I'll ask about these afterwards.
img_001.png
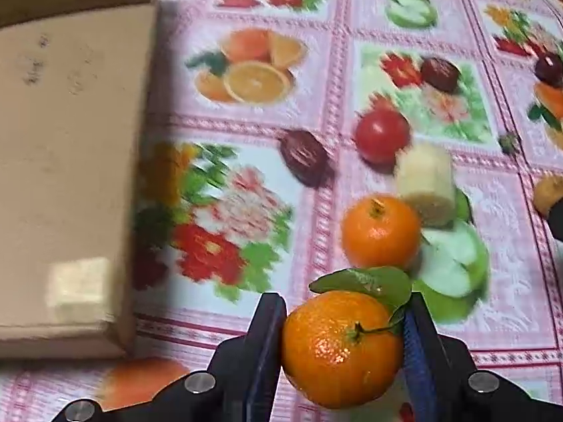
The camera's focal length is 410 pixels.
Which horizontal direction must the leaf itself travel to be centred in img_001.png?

left

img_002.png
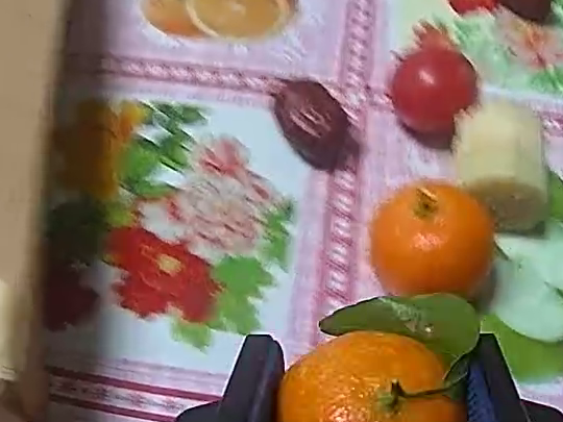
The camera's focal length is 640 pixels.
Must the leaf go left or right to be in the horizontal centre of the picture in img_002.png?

left

